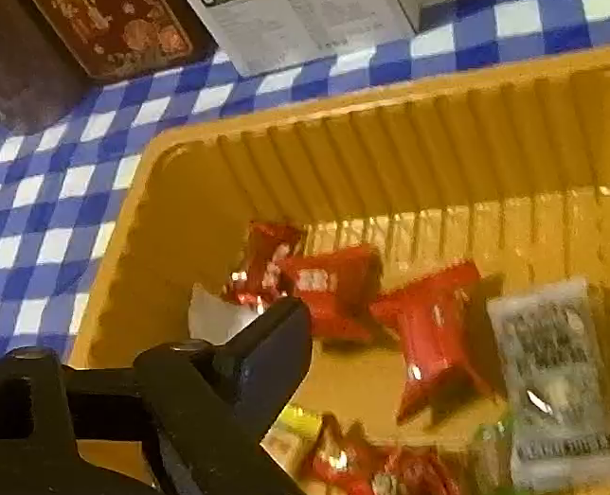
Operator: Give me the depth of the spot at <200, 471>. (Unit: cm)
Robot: Around 7.2 cm.
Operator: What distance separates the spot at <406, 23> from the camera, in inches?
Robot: The depth is 16.8 in.
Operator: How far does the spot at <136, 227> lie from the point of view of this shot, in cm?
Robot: It's 35.9 cm away.
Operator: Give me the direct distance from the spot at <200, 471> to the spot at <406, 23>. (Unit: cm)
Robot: approx 39.7 cm
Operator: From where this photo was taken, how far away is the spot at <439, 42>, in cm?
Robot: I'd say 41.6 cm.
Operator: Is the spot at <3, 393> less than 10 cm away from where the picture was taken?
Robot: yep
